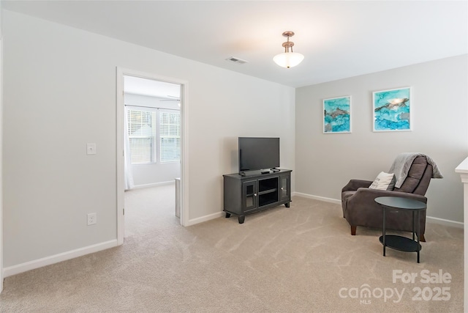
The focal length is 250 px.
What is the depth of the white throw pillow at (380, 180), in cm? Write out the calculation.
Edge pixels: (370, 184), (394, 184)
Real size ≈ 33.8 cm
Size in the image = 394 - 370 = 24 px
Distance = focal length * real size / size in the image = 250 * 33.8 / 24 = 352.1 cm
